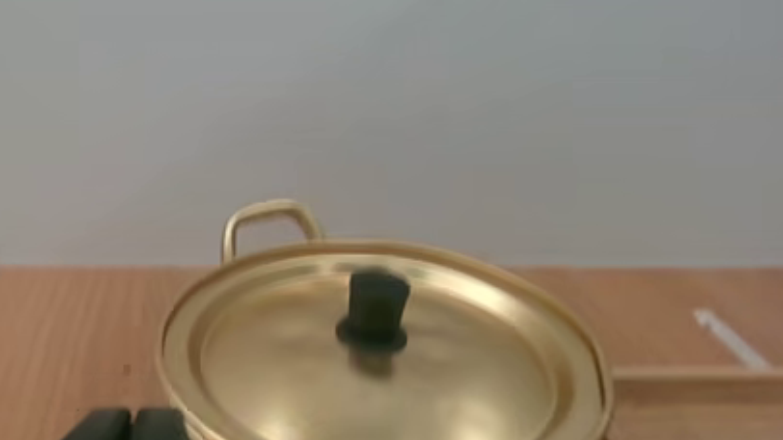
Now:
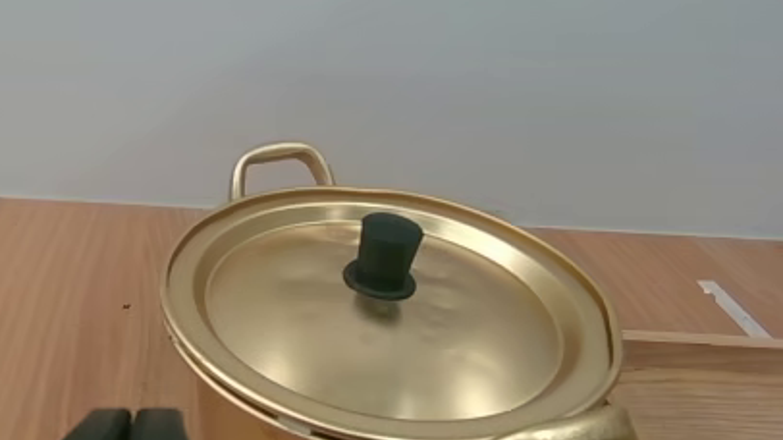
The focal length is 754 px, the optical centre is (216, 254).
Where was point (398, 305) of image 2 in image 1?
[391, 359]
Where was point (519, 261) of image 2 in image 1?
[508, 306]
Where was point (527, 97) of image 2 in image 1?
[510, 141]
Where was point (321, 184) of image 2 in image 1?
[310, 239]
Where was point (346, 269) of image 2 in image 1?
[338, 325]
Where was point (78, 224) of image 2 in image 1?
[76, 289]
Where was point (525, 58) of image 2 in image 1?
[504, 104]
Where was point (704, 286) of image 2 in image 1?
[700, 317]
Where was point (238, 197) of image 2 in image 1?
[230, 259]
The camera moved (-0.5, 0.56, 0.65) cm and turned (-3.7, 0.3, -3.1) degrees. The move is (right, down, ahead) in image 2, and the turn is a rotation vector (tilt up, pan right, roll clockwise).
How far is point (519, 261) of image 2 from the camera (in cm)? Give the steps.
Match in image 1: (508, 306)
Lens distortion: small
Without the rotation = (508, 306) rotated by (3.7, -0.3, 3.1) degrees = (501, 273)
Shift in x = 501 − 519 = -18 px
Pixels from centre = 501 − 216 = 285 px
Depth = (focal length × move right − pixels from centre × move ahead) / shift = (754 × (-0.5) − 285 × 0.65) / (-18) = (-377 − 185.25) / (-18) = -562.25 / (-18) = 31.2 cm
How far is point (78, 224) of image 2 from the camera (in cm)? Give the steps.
Match in image 1: (76, 289)
Lens distortion: small
Without the rotation = (76, 289) rotated by (3.7, -0.3, 3.1) degrees = (72, 233)
Shift in y = 233 − 224 = 9 px, too small to triangulate
Depth by eye ≈ 46.9 cm
